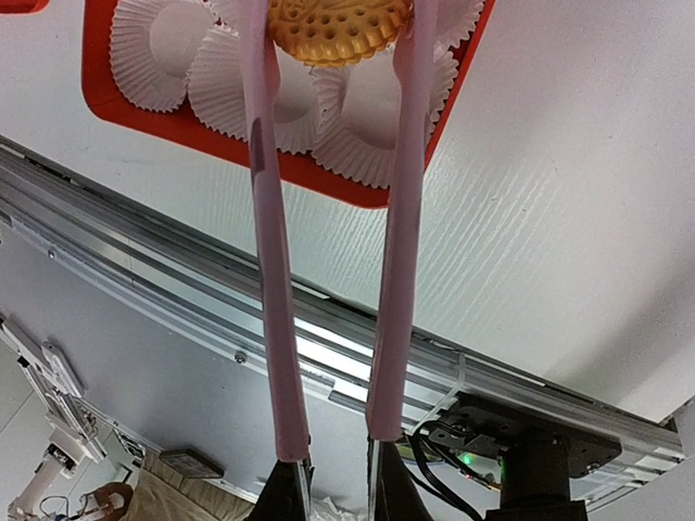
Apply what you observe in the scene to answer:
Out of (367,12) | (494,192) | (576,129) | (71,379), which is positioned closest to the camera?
(367,12)

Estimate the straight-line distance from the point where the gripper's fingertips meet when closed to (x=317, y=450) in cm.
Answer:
34.0

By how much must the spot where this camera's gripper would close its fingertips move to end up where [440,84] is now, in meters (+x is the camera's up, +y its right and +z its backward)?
(0.128, 0.044, -0.050)

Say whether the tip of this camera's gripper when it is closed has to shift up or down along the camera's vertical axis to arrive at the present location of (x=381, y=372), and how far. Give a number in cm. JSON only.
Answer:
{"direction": "up", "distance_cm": 2.9}

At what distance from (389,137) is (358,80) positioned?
3.3 centimetres

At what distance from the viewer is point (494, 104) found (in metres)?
0.17

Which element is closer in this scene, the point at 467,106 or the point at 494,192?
the point at 467,106

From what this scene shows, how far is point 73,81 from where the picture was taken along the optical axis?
217 mm

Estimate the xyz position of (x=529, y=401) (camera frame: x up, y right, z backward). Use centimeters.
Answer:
(-11.4, 15.4, -26.3)

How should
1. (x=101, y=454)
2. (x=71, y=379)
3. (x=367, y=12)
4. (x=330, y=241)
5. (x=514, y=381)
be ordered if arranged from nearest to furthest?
(x=367, y=12) < (x=330, y=241) < (x=514, y=381) < (x=71, y=379) < (x=101, y=454)

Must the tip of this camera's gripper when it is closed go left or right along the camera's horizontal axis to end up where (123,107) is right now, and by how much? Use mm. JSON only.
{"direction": "left", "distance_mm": 122}

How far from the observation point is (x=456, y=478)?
1.183 ft

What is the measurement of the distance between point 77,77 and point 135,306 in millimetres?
214

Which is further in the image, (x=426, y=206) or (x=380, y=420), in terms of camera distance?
(x=426, y=206)

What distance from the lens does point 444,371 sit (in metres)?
0.27

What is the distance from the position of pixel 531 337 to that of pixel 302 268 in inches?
6.75

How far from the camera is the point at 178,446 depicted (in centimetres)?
53.3

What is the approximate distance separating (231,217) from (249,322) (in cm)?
8.8

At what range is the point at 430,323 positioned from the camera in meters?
0.26

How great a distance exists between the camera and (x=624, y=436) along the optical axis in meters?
0.26

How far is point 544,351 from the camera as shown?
24.3 cm

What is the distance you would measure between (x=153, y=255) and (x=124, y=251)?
3.6 centimetres

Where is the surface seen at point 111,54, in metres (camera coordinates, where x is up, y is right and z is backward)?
(0.114, -0.126, -0.158)

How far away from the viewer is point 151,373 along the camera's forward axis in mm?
398

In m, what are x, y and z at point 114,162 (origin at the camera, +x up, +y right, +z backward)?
(0.078, -0.177, -0.251)

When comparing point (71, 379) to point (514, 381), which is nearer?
point (514, 381)

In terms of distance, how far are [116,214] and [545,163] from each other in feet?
1.04
